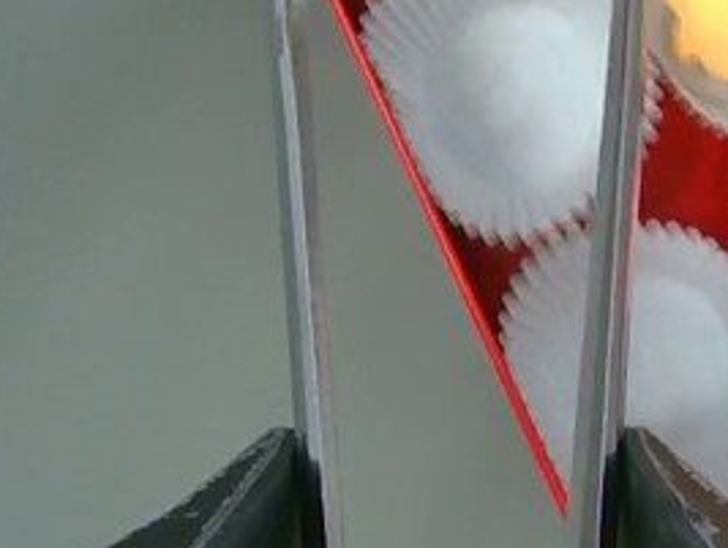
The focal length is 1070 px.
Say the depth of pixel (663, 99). The camera sees pixel (663, 99) at a depth of 26.7 centimeters.
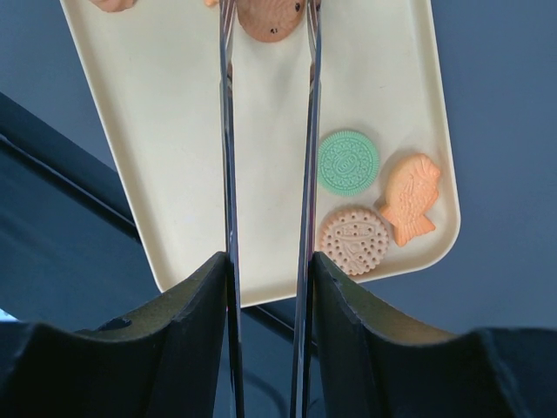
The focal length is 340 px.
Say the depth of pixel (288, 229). The camera sees pixel (288, 229) at a depth of 25.0 centimeters.
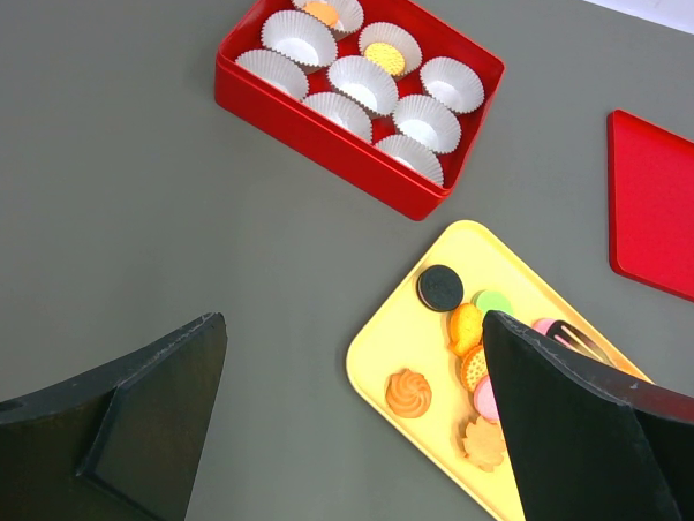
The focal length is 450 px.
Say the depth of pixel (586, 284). The camera sees pixel (586, 284) at a depth of 50.1 centimeters.
